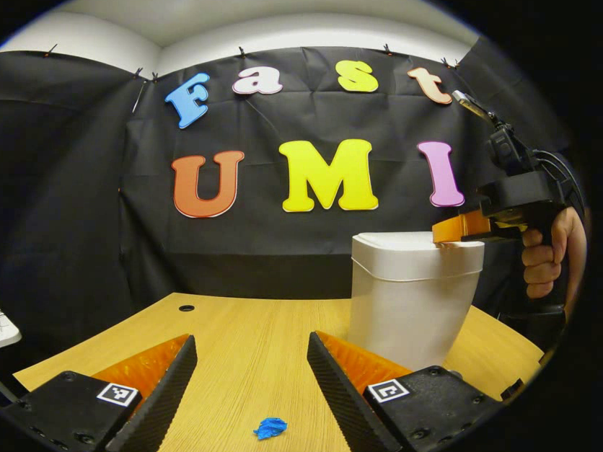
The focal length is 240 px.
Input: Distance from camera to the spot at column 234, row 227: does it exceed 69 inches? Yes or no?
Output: no
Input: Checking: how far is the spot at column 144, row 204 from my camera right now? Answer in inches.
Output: roughly 33.2 inches
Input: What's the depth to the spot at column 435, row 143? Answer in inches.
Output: roughly 34.3 inches
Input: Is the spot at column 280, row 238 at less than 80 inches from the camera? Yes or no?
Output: yes
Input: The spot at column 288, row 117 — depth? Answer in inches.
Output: roughly 35.4 inches
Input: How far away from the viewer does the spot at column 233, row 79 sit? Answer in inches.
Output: roughly 35.8 inches
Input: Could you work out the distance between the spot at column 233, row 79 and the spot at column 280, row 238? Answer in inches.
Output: roughly 36.6 inches
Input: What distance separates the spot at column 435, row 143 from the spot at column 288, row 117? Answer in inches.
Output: roughly 26.5 inches
